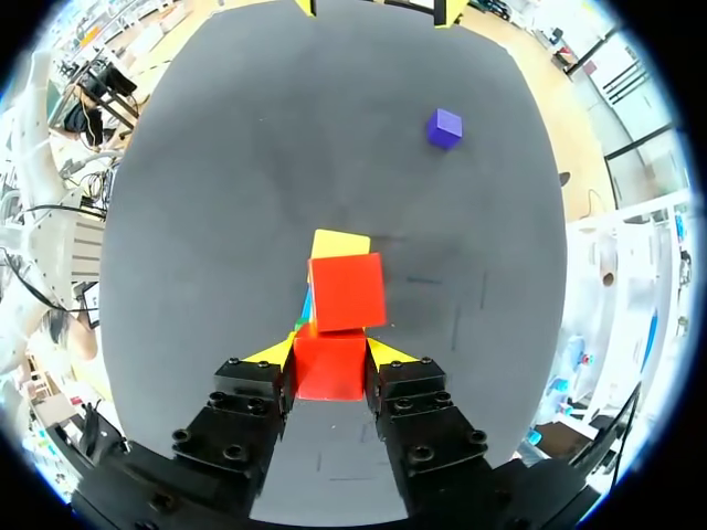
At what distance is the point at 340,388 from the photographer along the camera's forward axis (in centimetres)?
8.7

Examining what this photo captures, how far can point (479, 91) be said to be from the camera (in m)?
0.236

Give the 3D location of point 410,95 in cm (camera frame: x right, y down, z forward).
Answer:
(9.0, -20.0, 22.9)

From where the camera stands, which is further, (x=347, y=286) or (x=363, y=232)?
(x=363, y=232)

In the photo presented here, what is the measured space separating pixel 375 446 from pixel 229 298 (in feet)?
0.760

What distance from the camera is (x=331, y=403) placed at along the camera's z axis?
20.3 centimetres

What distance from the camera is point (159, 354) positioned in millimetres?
198

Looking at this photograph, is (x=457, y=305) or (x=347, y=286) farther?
(x=457, y=305)

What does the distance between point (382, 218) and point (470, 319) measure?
143mm

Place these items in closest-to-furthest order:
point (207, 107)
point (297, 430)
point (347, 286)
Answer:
point (347, 286)
point (297, 430)
point (207, 107)

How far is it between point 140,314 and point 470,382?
0.396 metres

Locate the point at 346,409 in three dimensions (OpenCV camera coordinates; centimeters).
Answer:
(0.8, 15.7, 20.3)

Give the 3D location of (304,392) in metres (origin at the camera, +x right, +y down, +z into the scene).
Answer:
(-0.015, 0.059, 0.088)

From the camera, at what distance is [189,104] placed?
219 mm

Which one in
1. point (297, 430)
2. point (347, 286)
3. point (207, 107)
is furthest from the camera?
point (207, 107)

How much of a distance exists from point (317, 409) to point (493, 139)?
386 millimetres

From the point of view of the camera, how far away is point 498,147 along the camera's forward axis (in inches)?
9.03

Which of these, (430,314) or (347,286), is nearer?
(347,286)

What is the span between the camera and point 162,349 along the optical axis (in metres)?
0.199

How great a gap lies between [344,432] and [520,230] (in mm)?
314

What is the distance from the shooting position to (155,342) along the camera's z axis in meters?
0.199

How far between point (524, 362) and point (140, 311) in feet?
1.609

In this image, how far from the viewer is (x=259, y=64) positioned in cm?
22.6
